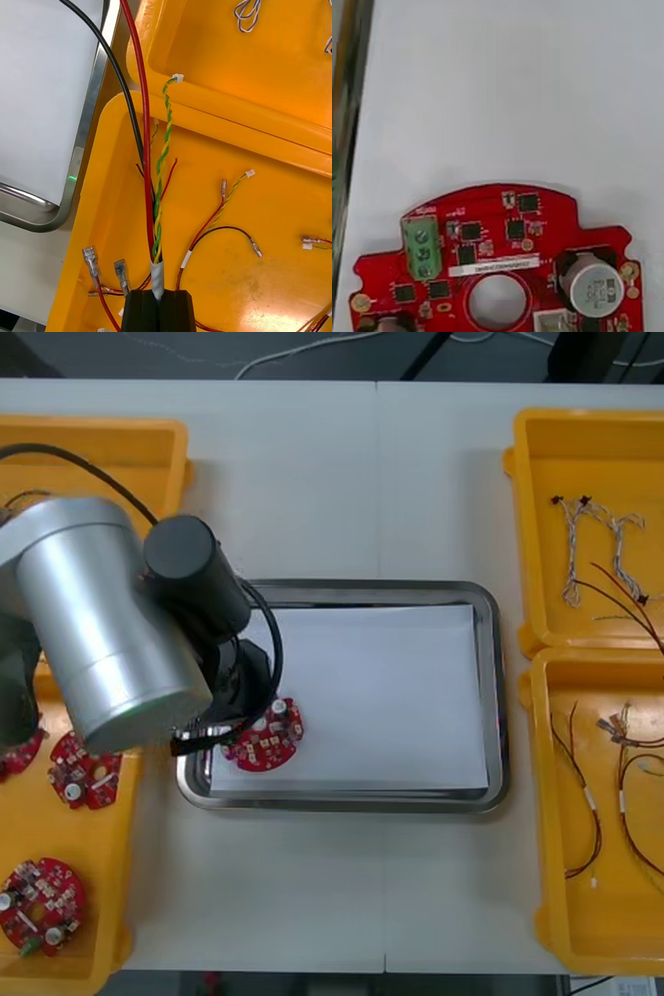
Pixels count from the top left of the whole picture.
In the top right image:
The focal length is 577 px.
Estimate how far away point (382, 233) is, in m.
0.18
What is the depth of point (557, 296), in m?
0.18
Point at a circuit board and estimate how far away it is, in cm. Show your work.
Position in the image: (494, 323)
Opposite edges: (353, 324), (641, 316)
Size in pixels = sqrt((641 - 353)^2 + (324 - 316)^2) = 288 px
Actual size: about 9.1 cm
Depth = focal length * actual size / size in pixels = 577 * 9.1 / 288 = 18.2 cm
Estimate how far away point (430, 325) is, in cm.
17.9
